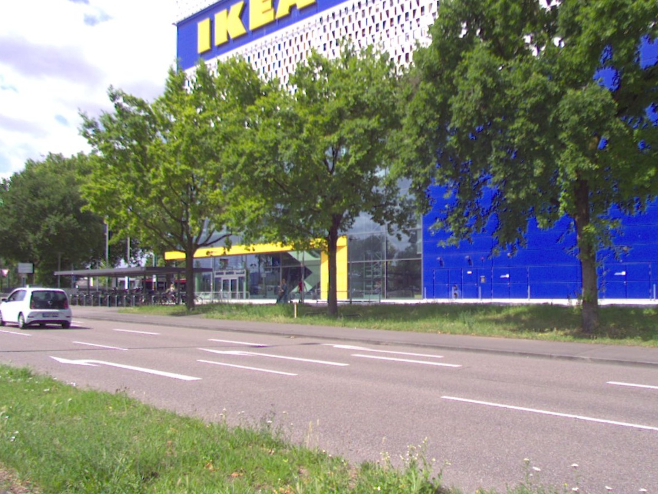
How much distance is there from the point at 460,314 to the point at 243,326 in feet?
31.4

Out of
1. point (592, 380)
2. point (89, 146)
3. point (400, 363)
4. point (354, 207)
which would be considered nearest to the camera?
point (592, 380)

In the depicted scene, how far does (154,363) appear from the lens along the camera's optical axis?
1193 centimetres

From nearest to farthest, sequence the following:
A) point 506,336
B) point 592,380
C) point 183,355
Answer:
point 592,380
point 183,355
point 506,336

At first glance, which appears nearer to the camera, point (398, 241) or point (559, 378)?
point (559, 378)

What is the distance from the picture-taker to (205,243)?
35.1 metres

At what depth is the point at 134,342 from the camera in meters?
17.3

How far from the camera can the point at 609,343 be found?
52.4 ft

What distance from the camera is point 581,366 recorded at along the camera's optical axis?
1261 centimetres

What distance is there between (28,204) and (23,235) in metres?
2.47

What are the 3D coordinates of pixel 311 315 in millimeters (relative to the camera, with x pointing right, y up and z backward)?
(-871, -3406, -30182)

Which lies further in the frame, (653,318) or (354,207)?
(354,207)

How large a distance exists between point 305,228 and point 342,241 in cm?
225

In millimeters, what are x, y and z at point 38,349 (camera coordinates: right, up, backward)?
(-6845, -2374, -14364)

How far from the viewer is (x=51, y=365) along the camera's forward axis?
437 inches

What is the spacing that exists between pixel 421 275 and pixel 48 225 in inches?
1158

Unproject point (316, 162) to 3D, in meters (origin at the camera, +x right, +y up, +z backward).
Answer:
(-0.44, 3.22, -23.39)

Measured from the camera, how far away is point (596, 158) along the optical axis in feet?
54.7

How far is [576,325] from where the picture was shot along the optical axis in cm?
2079

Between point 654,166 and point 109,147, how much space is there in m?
27.1

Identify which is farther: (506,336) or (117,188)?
(117,188)

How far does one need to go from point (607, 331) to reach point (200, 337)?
13649 millimetres

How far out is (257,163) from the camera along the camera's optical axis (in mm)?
23383
